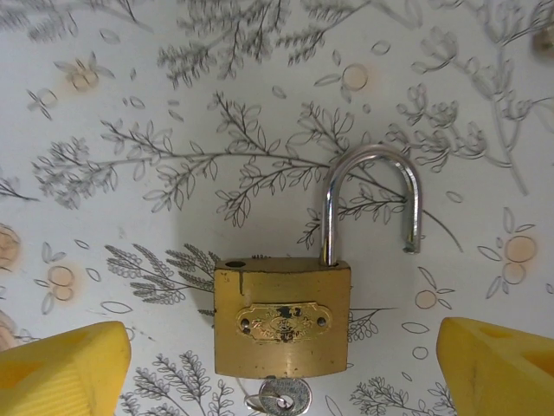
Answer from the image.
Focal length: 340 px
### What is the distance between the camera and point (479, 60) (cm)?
Approx. 12.2 centimeters.

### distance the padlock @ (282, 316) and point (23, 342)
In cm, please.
Approx. 10.1 centimeters.

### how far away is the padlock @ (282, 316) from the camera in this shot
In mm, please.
Approx. 113 millimeters.

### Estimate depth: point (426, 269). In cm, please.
Approx. 13.2 centimeters.

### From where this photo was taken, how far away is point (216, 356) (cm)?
Approx. 11.7 centimeters.

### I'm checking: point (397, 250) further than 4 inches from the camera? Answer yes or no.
Yes.

